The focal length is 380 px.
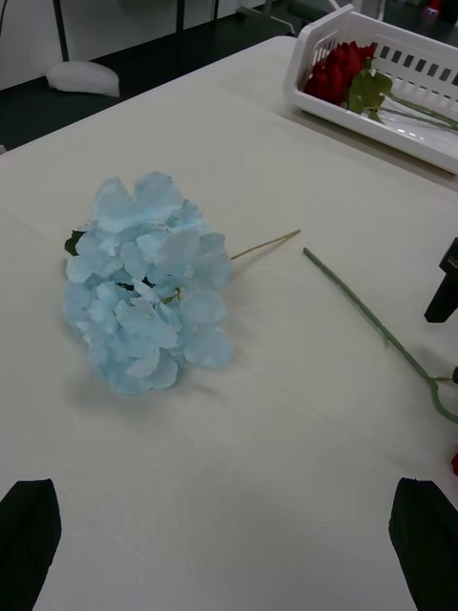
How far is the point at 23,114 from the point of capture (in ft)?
5.932

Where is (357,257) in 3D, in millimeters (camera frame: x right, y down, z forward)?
(158, -59, 454)

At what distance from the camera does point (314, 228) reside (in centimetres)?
47.4

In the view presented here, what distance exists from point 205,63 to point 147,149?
8.122 feet

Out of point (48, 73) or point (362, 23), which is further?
point (48, 73)

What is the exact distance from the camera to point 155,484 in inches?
10.51

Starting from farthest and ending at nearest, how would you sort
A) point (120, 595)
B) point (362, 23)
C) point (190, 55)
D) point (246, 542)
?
point (190, 55), point (362, 23), point (246, 542), point (120, 595)

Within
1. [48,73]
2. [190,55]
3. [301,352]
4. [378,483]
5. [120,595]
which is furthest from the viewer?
[190,55]

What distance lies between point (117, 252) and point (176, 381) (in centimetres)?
11.7

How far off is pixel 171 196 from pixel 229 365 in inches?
6.01

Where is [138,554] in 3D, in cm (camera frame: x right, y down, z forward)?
(-5.7, 16.2, 24.1)

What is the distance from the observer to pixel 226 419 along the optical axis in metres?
0.305

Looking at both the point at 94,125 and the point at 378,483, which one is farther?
the point at 94,125

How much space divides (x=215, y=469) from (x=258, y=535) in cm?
5.3

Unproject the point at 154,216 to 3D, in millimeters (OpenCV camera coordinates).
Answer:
(-55, -68, 284)

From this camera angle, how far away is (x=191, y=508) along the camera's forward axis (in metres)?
0.262

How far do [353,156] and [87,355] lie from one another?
520 mm

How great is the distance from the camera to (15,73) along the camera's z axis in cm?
186.4

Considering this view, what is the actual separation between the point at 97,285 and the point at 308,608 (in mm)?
266

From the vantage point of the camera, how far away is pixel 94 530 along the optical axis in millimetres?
245

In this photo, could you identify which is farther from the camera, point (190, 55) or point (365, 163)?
point (190, 55)

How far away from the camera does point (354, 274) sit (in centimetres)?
43.5

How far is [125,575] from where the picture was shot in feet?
0.763
